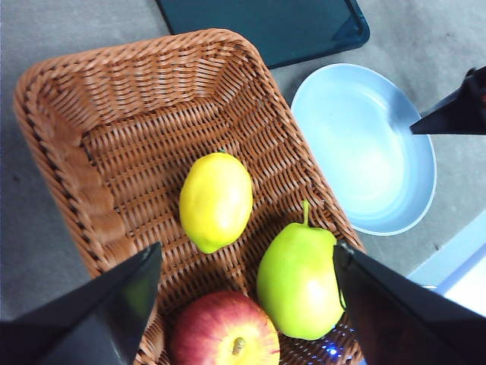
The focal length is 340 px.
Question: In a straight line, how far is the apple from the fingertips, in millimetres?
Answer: 116 mm

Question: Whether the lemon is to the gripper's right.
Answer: No

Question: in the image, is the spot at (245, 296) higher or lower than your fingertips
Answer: Lower

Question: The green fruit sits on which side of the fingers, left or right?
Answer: Right

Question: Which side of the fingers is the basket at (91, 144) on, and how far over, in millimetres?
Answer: Left 131 mm

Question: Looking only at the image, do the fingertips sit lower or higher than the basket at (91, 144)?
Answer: Lower

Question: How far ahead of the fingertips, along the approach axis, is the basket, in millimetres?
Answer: 166 mm

